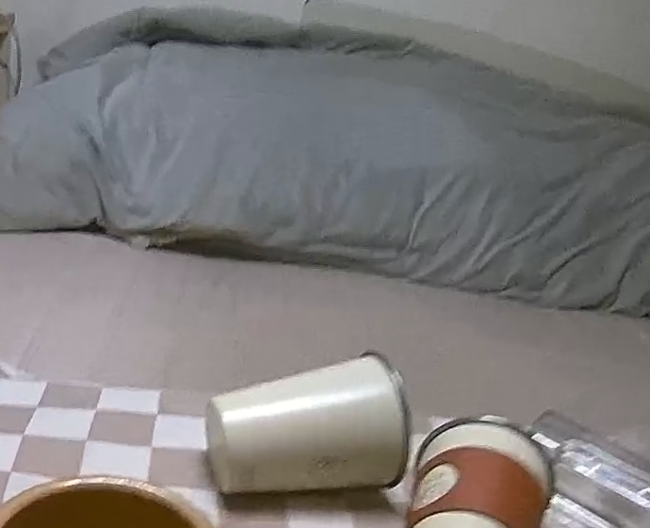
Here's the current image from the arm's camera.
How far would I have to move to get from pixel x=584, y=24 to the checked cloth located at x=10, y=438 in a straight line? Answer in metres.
1.471
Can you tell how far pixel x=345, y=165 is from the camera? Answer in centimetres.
107.0
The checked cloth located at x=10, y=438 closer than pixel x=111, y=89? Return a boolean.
true
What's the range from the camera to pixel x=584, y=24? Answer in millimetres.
1448
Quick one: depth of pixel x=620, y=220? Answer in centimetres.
121.9
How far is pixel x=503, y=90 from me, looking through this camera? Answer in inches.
52.7
